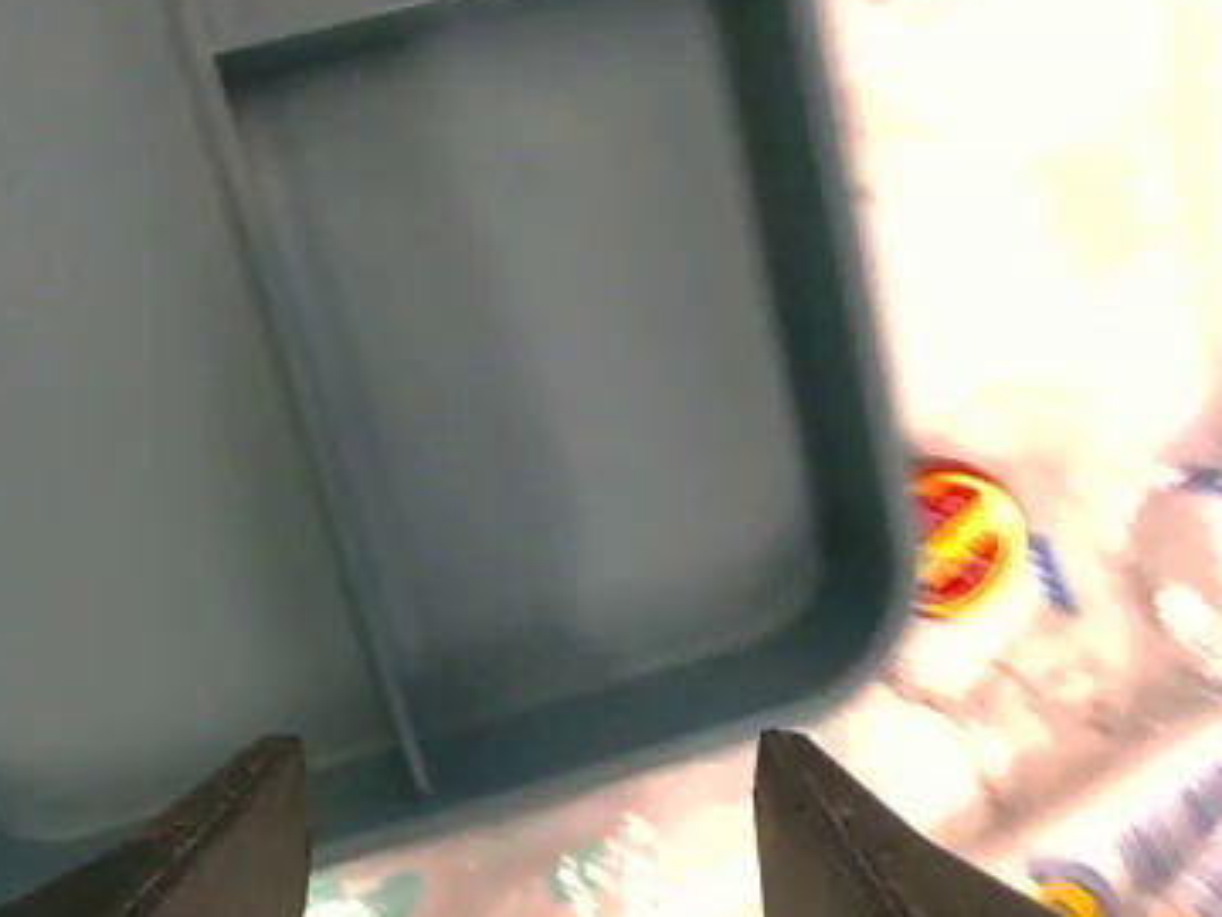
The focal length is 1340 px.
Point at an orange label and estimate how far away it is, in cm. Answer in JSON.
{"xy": [972, 528], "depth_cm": 21.9}
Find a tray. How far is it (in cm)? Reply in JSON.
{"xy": [212, 246], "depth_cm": 19.3}
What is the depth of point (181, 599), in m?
0.204
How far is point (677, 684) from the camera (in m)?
0.214
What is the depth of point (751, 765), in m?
0.225
